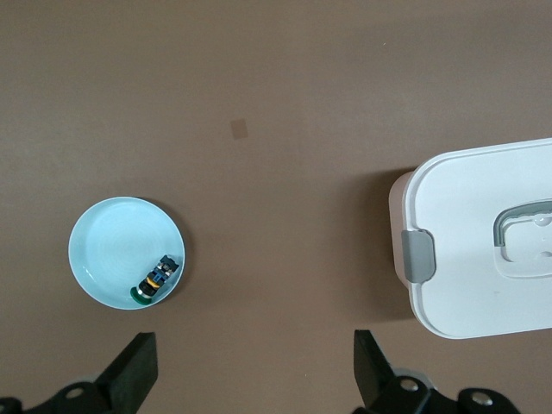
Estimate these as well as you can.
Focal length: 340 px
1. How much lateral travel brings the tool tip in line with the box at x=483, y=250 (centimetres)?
25.9 cm to the right.
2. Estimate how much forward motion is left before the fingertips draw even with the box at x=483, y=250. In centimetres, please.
23.9 cm.
